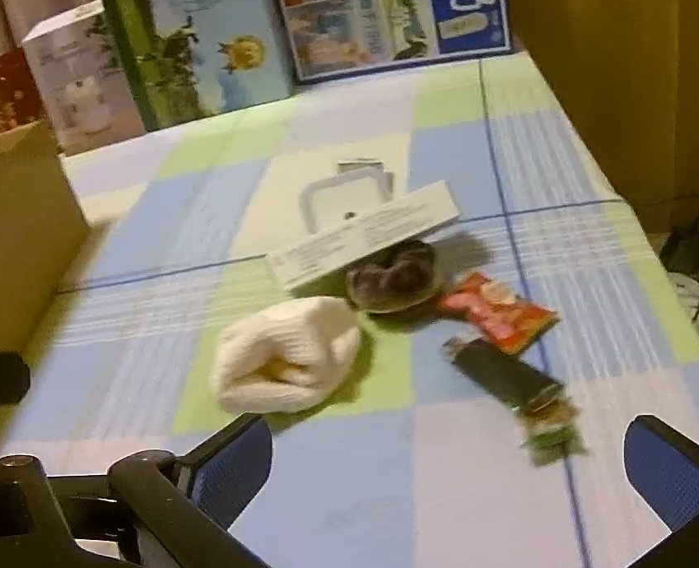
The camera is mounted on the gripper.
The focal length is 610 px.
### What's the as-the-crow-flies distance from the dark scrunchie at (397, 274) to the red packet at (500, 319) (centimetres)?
6.8 centimeters

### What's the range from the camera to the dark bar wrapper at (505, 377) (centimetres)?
31.0 centimeters

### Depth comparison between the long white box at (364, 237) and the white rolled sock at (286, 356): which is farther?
the long white box

